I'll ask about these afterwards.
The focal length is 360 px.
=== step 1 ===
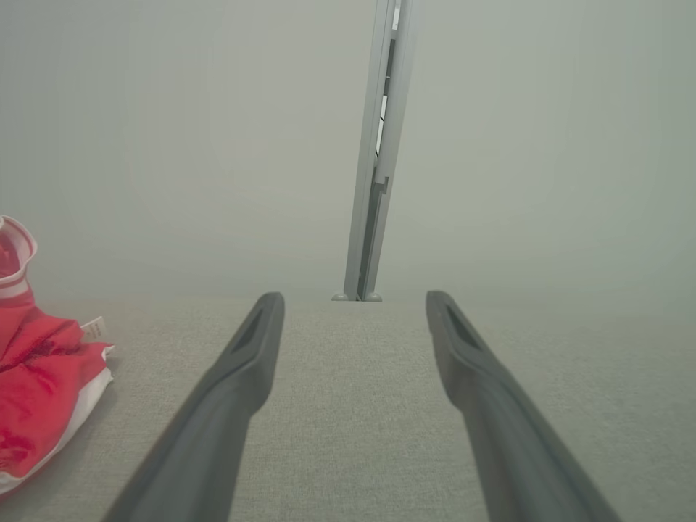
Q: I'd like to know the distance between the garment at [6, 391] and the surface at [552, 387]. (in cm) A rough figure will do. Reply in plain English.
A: roughly 44 centimeters
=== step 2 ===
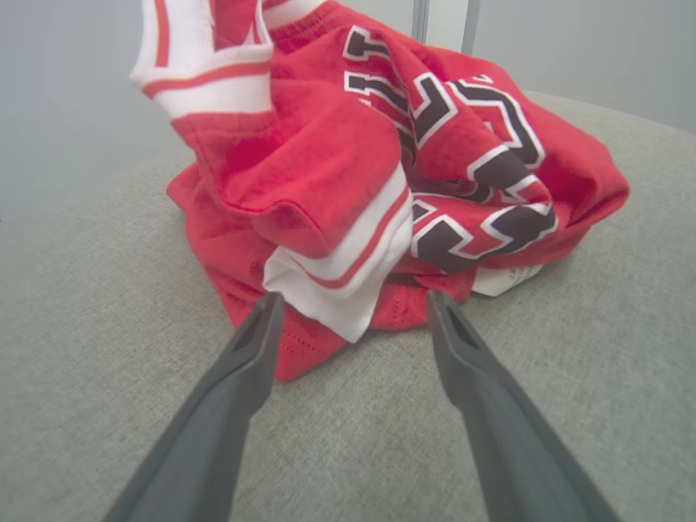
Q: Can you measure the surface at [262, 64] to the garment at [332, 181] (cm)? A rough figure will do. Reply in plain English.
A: Approximately 4 centimeters.
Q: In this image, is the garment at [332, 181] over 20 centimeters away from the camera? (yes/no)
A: no
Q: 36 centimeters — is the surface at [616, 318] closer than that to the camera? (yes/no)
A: yes
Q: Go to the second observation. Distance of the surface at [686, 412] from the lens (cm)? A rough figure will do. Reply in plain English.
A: The camera is 14 centimeters from the surface at [686, 412].
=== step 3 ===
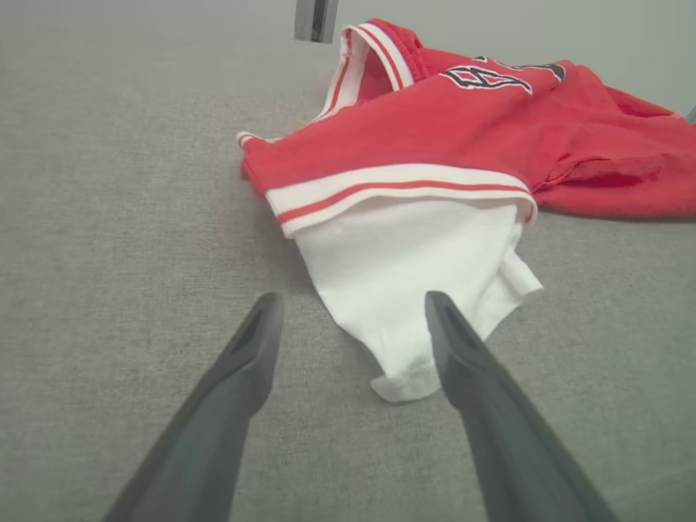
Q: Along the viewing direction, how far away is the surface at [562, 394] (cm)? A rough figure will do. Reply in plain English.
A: Approximately 15 centimeters.
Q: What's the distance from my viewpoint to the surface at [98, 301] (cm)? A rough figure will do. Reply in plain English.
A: I'd estimate 14 centimeters.
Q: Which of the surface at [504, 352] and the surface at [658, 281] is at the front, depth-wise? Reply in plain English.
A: the surface at [504, 352]
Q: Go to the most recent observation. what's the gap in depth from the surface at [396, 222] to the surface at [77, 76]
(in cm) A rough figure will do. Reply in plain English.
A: Looks like 9 centimeters.
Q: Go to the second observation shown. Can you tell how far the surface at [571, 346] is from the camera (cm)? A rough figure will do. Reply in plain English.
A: Approximately 16 centimeters.
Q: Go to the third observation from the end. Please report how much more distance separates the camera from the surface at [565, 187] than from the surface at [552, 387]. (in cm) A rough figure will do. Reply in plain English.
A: The gap is 41 centimeters.
